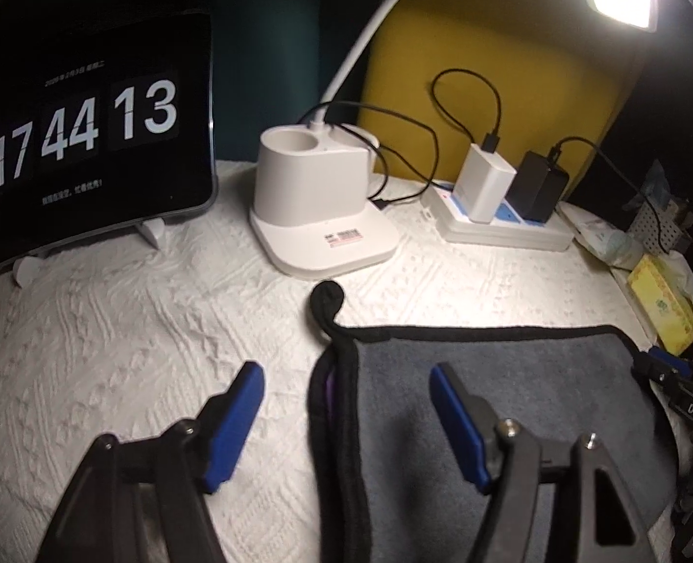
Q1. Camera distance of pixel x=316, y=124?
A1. 7.8in

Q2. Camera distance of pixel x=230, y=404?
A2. 3.4in

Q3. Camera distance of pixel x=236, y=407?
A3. 3.4in

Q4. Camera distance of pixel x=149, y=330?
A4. 5.7in

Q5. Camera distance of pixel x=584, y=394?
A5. 6.1in

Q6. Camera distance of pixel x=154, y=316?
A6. 6.0in

